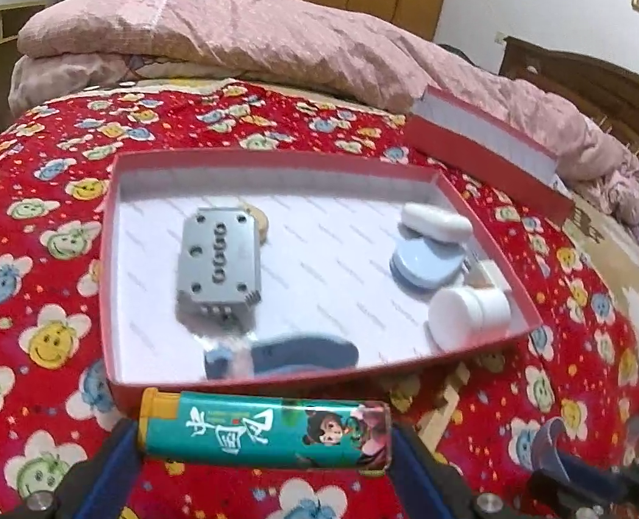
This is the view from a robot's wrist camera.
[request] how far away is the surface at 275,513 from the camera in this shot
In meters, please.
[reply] 0.135 meters.
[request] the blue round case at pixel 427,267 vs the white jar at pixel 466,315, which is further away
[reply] The blue round case, by depth.
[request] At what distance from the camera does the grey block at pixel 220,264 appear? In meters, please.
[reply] The depth is 0.191 meters.
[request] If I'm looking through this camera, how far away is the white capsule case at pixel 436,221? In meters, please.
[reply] The depth is 0.274 meters.
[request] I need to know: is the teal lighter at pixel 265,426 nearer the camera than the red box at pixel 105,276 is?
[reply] Yes.
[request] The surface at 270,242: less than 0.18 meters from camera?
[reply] No.
